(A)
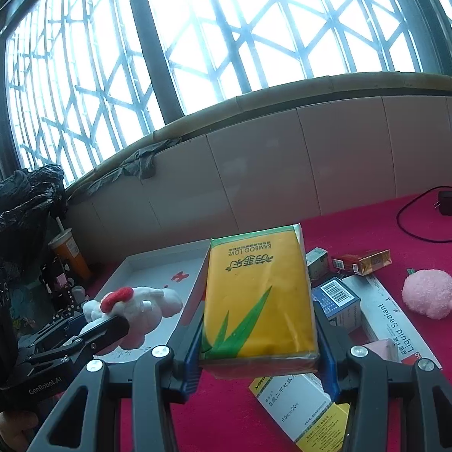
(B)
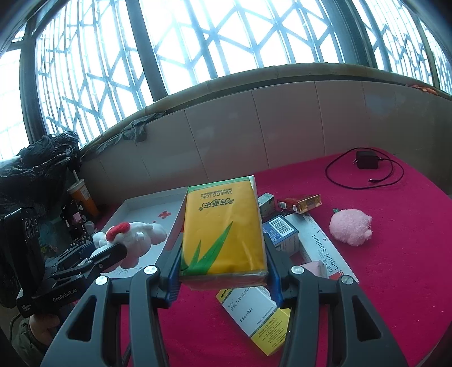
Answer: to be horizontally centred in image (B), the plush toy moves right.
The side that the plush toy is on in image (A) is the left.
